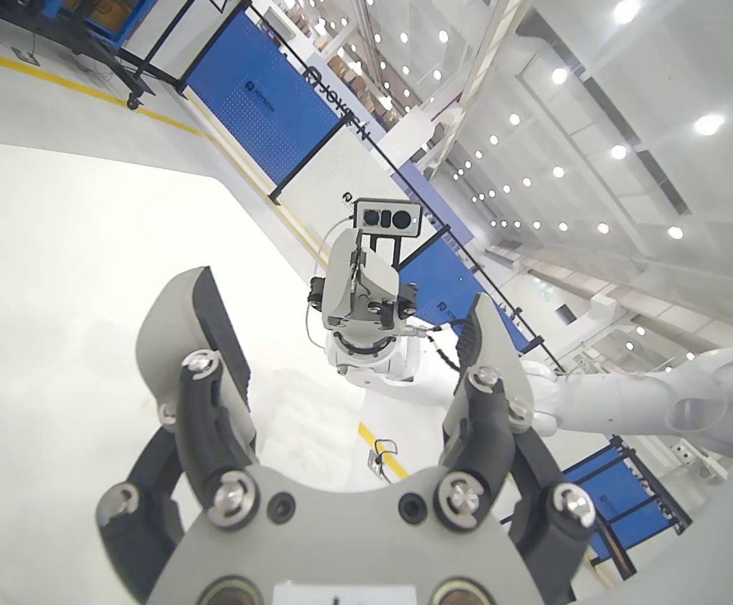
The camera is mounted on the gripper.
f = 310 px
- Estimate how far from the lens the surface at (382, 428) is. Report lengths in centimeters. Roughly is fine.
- The surface at (382, 428) sits about 233 centimeters away.
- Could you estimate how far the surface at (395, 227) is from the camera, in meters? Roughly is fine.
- Looks like 0.30 meters.
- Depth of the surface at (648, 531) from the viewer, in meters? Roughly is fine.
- Roughly 2.91 meters.
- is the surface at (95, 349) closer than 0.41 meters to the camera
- Yes
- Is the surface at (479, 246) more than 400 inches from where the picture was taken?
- No
